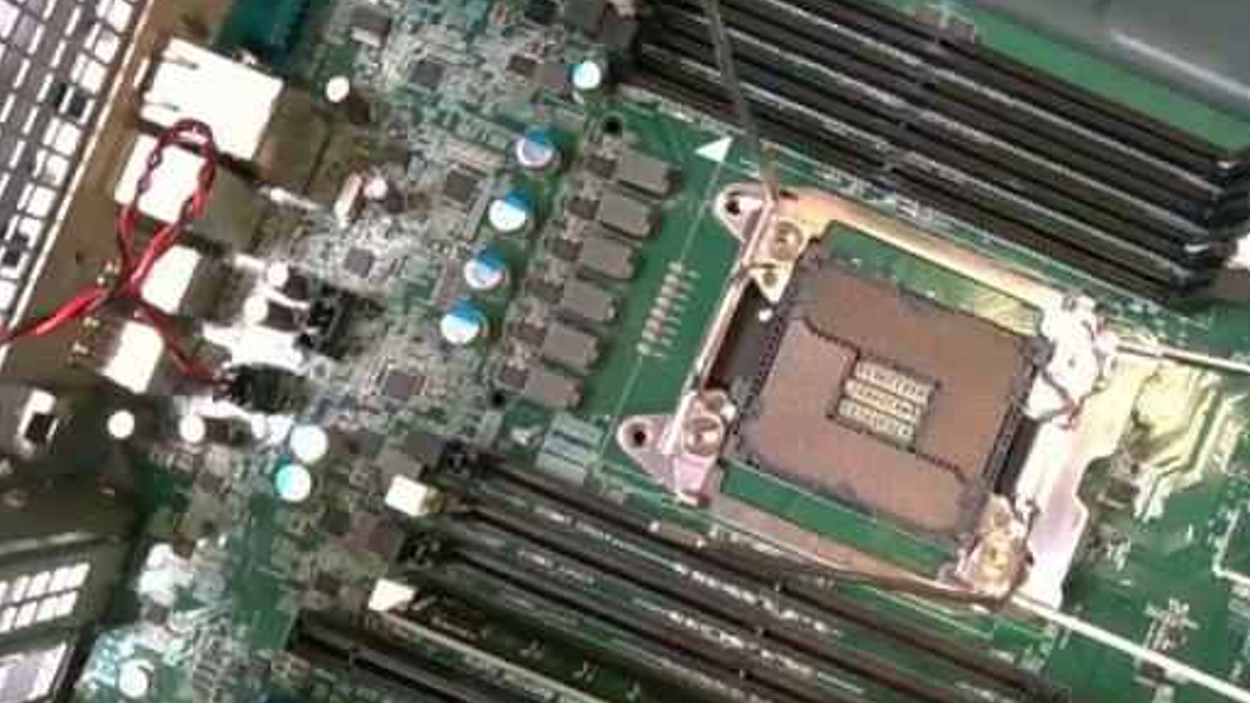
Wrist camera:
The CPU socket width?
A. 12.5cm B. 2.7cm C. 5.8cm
C.
